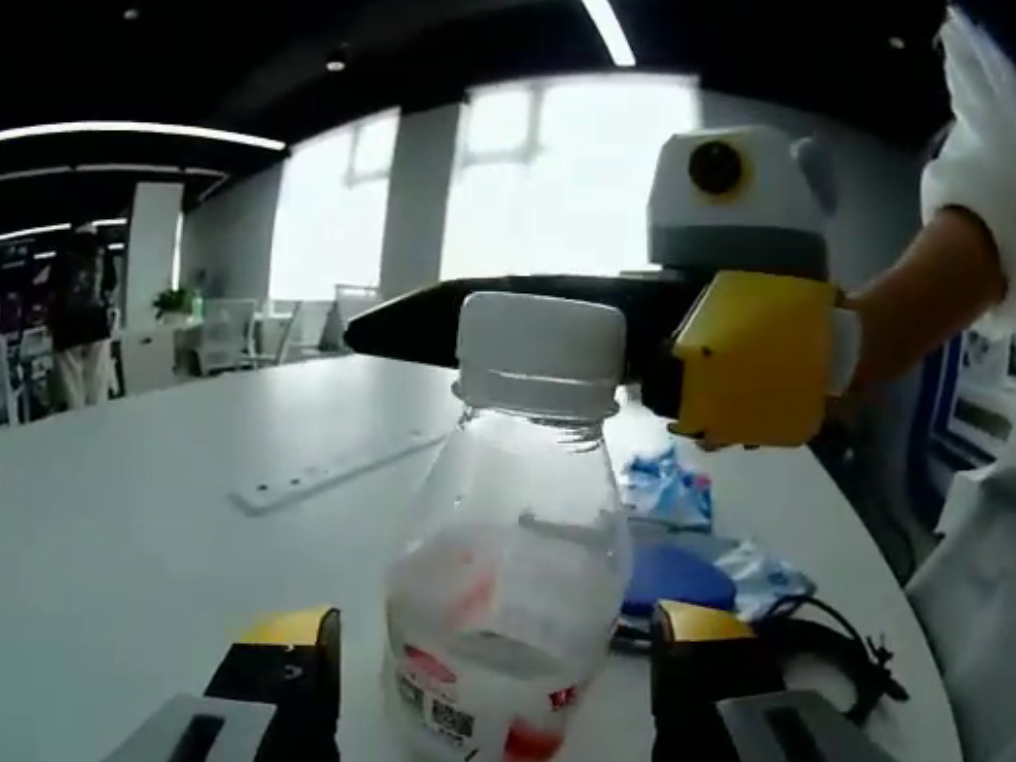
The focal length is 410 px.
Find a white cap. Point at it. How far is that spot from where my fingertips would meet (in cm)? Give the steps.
Where the fingertips would meet: pixel (473, 595), depth ≈ 12.4 cm
White cap: pixel (539, 354), depth ≈ 6.9 cm
Ahead = object depth - fingertip depth = 6.9 - 12.4 = -5.5 cm
Right of the fingertips ≈ 1.2 cm
Down from the fingertips ≈ -6.4 cm
Total distance = sqrt(ahead^2 + right^2 + down^2) = sqrt((-5.5)^2 + 1.2^2 + (-6.4)^2) = 8.5 cm
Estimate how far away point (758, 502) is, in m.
0.408
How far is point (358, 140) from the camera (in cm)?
295.7
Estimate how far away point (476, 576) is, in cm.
7.3
